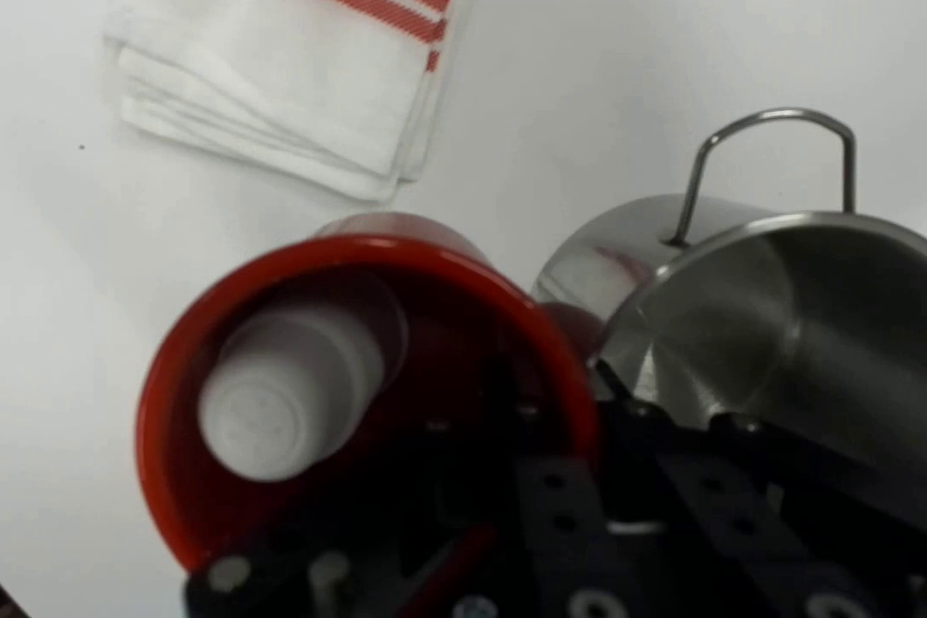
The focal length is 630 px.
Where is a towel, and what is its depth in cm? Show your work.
Location: (303, 87)
Endpoints: (121, 102), (437, 102)
Apparent size = 437 - 121 = 316 px
Real size ≈ 15.6 cm
Depth = focal length · real size / apparent size = 630 · 15.6 / 316 = 31.1 cm
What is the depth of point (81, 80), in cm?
31.9
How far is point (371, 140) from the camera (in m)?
0.318
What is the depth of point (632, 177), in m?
0.341
